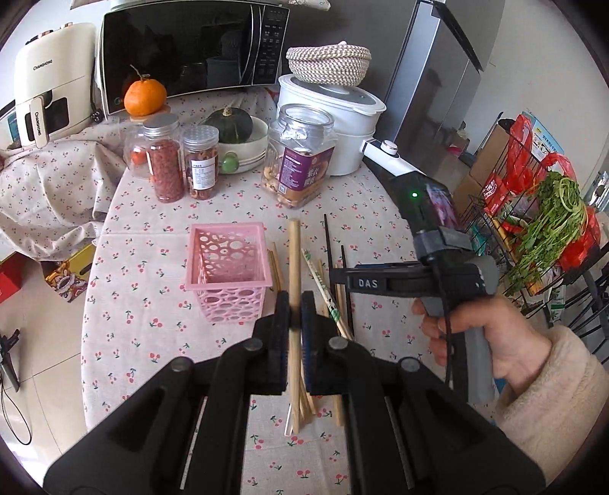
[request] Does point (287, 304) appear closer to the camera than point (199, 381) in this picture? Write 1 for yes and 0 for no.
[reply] 0
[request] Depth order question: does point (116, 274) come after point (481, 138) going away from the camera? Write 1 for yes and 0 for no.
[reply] 0
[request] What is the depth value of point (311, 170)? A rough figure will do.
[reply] It's roughly 36 cm from the lens.
